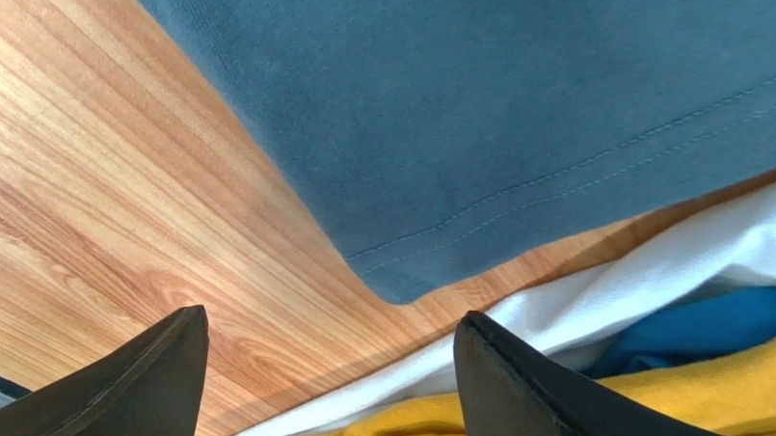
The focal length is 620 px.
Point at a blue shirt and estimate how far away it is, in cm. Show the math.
Pixel: (721, 321)
Opposite edges: (709, 297), (722, 355)
Size in pixels = √((722 − 709)² + (355 − 297)²) = 59 px
Real size ≈ 1.5 cm
Distance from the camera = focal length × real size ÷ size in pixels = 620 × 1.5 ÷ 59 = 15.8 cm
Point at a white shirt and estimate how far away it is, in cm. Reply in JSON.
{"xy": [764, 242], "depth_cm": 14.4}
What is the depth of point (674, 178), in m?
0.153
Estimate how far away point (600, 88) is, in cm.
13.6
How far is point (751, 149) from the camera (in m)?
0.147
